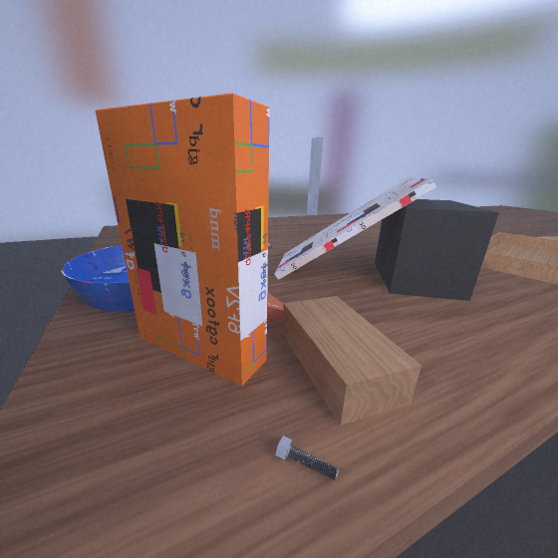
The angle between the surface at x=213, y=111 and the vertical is 0°.
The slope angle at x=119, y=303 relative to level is 69°.
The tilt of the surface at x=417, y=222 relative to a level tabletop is 90°.
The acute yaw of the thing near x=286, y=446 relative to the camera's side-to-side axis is 27°.
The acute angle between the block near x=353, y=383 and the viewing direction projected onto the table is 20°.
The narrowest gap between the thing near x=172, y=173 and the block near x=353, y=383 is 0.025 meters.
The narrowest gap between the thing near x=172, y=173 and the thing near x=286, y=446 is 0.049 meters.
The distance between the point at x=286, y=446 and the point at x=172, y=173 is 0.158 meters.
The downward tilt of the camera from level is 22°.
